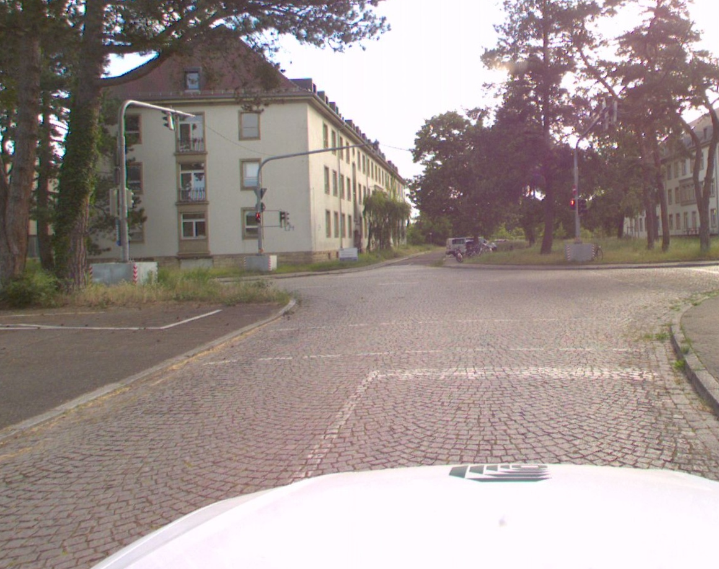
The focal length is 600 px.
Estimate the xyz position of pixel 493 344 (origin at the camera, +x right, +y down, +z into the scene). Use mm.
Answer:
(1966, 866, 8597)

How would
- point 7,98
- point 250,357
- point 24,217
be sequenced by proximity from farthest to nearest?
1. point 7,98
2. point 24,217
3. point 250,357

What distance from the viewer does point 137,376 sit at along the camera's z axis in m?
8.46

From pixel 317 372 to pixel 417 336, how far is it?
2.51 metres

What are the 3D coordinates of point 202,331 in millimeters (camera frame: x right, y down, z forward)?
(-2728, 814, 12128)

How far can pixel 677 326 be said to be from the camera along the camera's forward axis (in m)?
8.84

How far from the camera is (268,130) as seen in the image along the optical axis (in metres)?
44.6

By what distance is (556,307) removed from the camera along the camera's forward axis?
12.6 meters

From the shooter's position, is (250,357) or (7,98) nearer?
(250,357)

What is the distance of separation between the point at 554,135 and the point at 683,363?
1276 inches

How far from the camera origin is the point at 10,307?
666 inches

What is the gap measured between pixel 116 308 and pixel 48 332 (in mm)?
3777

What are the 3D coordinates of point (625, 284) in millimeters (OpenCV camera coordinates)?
(8260, 46, 17471)

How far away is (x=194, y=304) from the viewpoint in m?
16.1

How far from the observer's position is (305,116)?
144 feet

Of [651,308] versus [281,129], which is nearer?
[651,308]

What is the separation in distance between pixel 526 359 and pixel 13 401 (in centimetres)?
562

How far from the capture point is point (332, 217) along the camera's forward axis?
167ft

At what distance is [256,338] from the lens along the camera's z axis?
11.1 meters

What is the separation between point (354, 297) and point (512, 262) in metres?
17.7

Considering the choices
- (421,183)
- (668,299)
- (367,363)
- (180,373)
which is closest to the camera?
(367,363)

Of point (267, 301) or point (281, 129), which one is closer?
point (267, 301)

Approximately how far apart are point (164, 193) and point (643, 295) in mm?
38605
